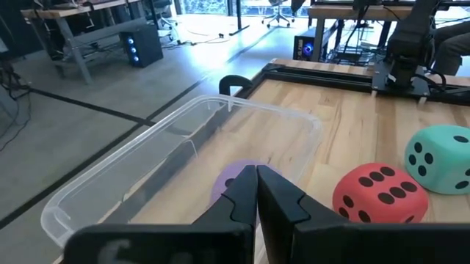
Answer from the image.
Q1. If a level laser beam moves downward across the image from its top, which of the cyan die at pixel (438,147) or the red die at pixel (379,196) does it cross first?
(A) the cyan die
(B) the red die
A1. (A) the cyan die

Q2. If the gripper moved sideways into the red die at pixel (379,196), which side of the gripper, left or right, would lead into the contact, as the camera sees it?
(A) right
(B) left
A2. (A) right

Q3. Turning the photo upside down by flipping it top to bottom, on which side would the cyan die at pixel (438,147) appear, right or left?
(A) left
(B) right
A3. (B) right

